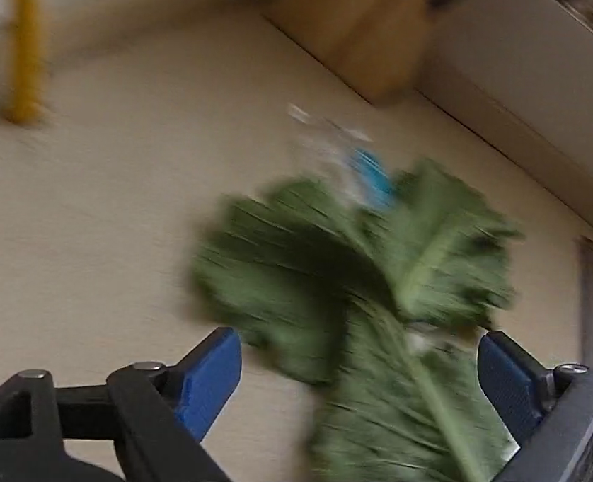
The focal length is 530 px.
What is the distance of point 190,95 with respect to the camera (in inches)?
14.33

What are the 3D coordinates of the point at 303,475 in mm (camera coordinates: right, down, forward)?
(1, 104, 220)

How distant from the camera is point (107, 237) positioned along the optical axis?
258mm

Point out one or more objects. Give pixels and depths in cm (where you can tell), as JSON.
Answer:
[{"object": "leafy greens", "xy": [363, 292], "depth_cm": 28.9}, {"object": "pale countertop", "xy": [2, 236], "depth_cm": 22.8}, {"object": "crumpled clear wrapper", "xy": [338, 151]}]

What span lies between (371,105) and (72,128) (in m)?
0.281

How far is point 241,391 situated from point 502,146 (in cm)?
42.7

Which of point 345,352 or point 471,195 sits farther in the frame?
point 471,195

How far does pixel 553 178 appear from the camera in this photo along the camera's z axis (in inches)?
20.95

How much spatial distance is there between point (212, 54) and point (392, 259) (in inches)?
8.86

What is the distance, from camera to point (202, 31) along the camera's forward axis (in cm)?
42.7

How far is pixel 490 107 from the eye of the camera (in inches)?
20.62

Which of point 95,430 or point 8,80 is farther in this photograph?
point 8,80

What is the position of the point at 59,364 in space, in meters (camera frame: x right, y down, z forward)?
(-0.101, 0.053, 0.204)

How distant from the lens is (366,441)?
0.788 ft

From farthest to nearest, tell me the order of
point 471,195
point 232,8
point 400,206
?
point 232,8 > point 471,195 > point 400,206

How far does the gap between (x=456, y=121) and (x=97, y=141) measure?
15.28 inches

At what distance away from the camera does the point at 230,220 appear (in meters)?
0.290

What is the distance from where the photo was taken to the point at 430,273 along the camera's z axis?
0.331m
